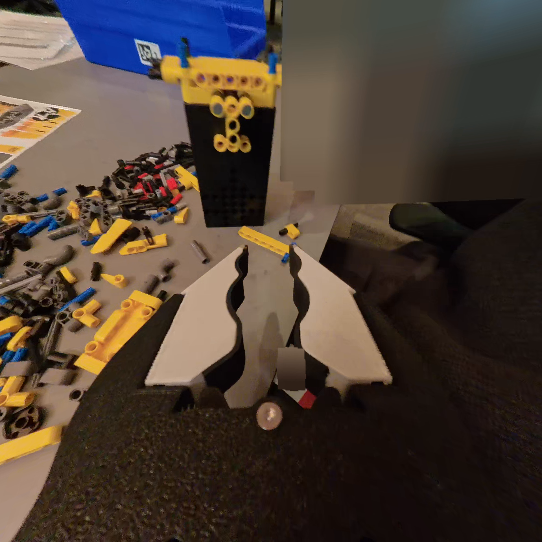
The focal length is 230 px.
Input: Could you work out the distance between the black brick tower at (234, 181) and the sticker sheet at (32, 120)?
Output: 320 millimetres.
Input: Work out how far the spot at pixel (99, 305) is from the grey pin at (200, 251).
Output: 82 millimetres.
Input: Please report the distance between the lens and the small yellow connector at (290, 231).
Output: 219 millimetres.
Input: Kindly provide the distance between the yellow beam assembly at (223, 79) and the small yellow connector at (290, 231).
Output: 123 millimetres.
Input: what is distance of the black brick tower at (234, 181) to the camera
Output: 182 millimetres.
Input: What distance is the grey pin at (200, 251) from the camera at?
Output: 196 millimetres.
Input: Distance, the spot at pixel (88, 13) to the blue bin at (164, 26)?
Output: 124 millimetres.
